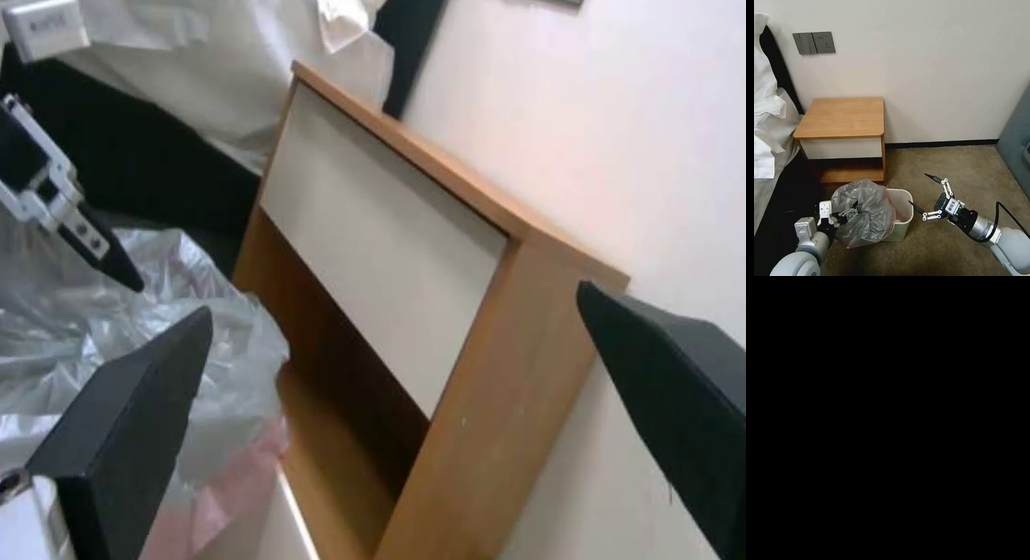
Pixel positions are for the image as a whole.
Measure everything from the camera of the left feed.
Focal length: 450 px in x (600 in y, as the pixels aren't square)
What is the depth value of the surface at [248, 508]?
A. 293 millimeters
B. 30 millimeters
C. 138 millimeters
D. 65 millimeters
A
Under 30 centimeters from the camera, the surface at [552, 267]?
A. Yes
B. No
B
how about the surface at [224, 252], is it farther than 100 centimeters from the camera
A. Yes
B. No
B
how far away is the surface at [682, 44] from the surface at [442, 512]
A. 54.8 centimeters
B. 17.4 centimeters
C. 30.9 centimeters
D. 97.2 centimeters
A
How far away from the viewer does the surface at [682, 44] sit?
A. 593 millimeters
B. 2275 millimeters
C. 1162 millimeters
A
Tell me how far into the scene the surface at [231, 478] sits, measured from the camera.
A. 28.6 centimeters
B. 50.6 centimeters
A
